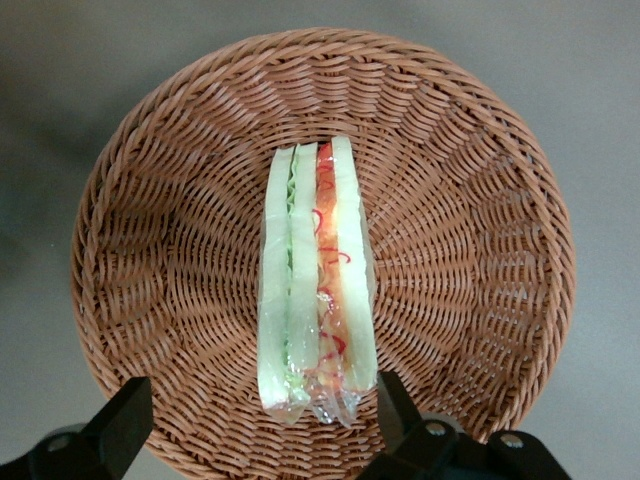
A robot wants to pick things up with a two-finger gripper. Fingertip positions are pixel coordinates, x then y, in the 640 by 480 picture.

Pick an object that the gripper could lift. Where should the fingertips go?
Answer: [[236, 292], [397, 312]]

